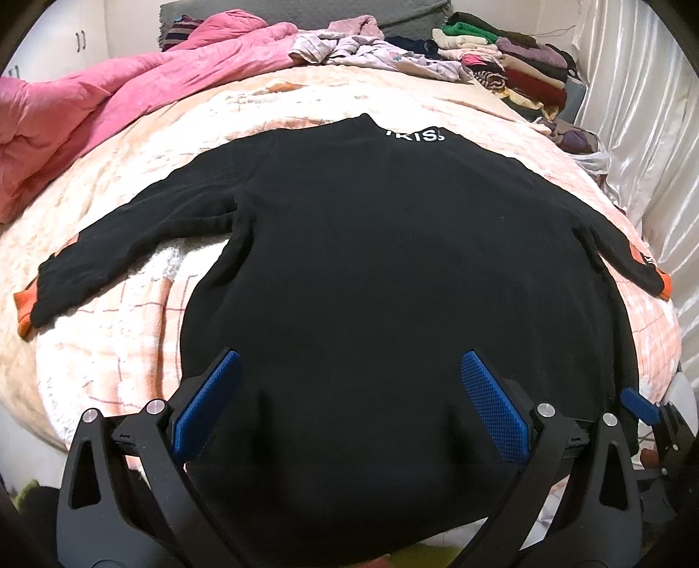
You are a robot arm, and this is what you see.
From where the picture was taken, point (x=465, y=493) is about 4.3 inches away.
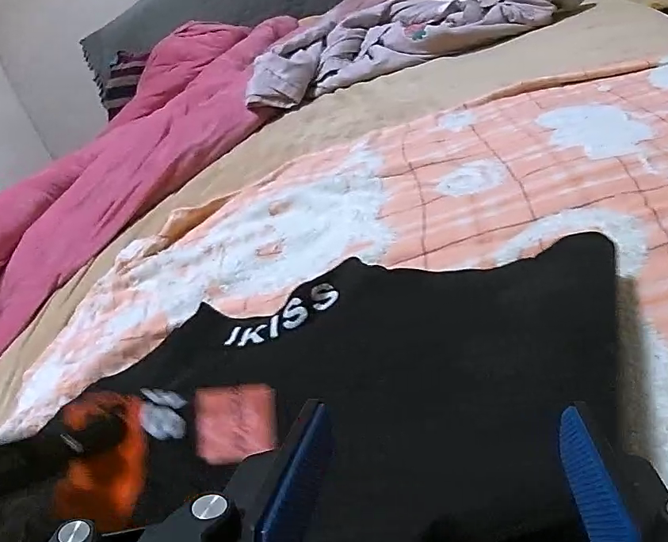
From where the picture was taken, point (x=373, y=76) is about 35.3 inches away.
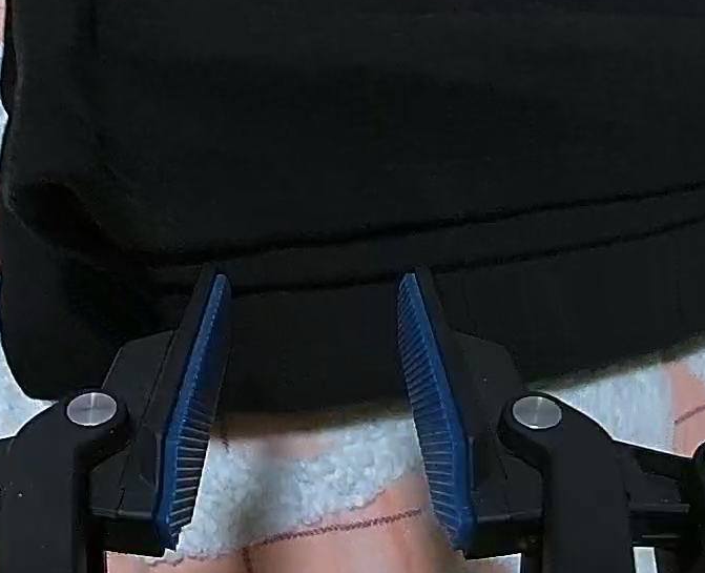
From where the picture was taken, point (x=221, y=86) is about 6.3 inches away.
